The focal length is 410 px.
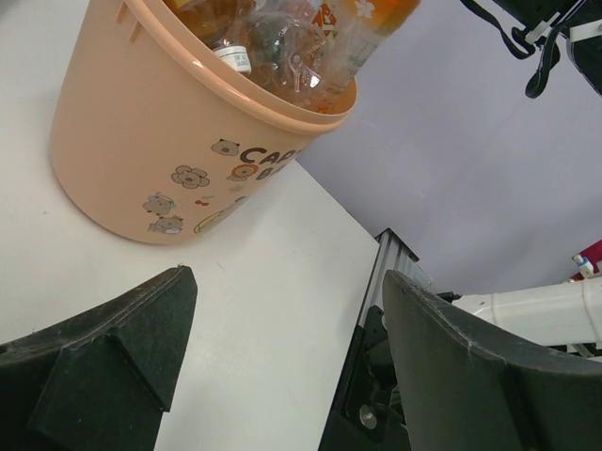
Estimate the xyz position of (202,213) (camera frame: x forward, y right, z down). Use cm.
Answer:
(39.8, -9.6, -1.1)

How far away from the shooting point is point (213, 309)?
1.500 feet

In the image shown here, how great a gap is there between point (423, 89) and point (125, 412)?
27.17 inches

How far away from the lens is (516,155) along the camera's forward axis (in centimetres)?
70.0

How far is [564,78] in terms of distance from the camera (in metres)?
0.621

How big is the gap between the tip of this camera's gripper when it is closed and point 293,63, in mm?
235

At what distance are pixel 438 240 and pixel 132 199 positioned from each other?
623 mm

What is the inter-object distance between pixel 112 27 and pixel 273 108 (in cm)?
12.4

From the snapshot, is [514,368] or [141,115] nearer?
[514,368]

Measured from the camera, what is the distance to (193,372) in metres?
0.404

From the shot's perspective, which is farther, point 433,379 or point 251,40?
point 251,40

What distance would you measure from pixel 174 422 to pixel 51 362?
347 mm

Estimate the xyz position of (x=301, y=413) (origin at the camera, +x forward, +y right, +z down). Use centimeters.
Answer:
(46.0, 0.0, 21.5)

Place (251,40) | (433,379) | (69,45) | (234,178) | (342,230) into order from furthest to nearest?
(342,230), (69,45), (234,178), (251,40), (433,379)

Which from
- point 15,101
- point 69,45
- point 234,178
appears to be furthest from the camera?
point 69,45

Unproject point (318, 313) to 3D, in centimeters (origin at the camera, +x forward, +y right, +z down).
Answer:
(56.6, 2.4, 12.2)

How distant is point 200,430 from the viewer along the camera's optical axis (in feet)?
1.241

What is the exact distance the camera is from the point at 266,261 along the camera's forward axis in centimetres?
55.3

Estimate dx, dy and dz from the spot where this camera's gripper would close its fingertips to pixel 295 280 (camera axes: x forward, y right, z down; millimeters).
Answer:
(422, -2, 59)

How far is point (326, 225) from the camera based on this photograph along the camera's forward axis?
2.269ft

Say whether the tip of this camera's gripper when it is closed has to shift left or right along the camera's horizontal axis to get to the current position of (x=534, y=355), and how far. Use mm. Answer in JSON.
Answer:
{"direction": "right", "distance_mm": 47}

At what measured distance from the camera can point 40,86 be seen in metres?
0.461

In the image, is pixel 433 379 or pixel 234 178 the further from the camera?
pixel 234 178

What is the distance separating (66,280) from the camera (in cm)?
37.0

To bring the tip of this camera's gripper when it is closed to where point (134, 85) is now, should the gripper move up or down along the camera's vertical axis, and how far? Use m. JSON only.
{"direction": "up", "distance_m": 0.119}

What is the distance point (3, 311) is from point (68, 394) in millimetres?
328

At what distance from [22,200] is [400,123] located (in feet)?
1.878
